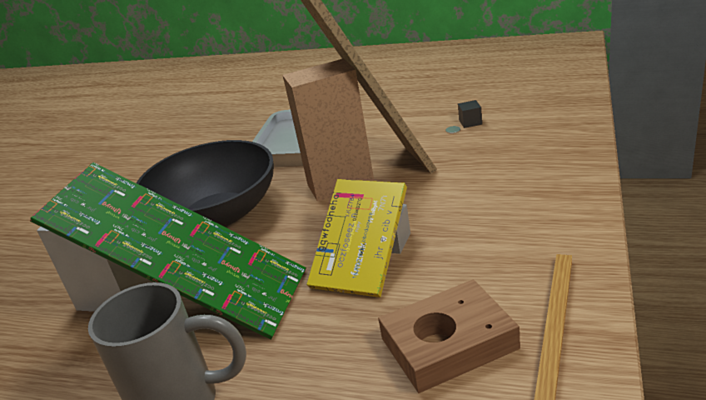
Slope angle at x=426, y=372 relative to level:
90°
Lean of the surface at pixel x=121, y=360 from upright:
0°
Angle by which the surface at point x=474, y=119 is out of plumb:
0°
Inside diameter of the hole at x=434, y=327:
3.3 centimeters
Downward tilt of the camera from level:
31°
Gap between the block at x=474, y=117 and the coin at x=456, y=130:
0.5 centimeters
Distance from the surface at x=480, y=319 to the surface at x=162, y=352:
23.7 centimeters
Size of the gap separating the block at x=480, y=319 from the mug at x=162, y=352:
10.9 centimeters
